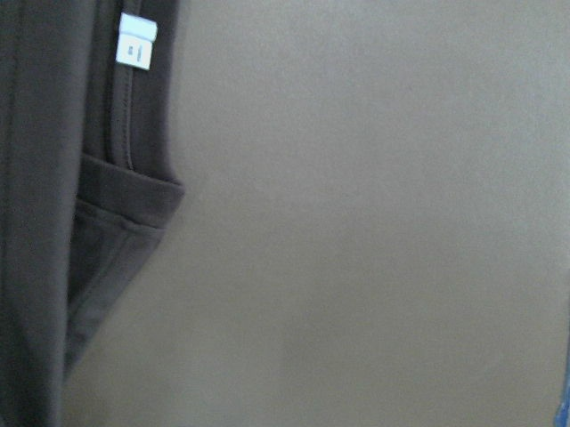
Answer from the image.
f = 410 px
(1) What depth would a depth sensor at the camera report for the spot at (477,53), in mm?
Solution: The depth is 204 mm.
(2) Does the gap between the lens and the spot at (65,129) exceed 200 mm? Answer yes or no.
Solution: no
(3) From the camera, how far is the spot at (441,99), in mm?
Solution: The depth is 199 mm.
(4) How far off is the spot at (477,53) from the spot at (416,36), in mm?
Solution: ~35 mm
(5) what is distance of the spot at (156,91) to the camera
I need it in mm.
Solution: Estimated at 162 mm.
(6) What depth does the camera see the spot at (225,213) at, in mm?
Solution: About 174 mm.
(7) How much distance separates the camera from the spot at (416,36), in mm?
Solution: Looks like 195 mm.
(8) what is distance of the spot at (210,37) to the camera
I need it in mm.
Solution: 170 mm or so.
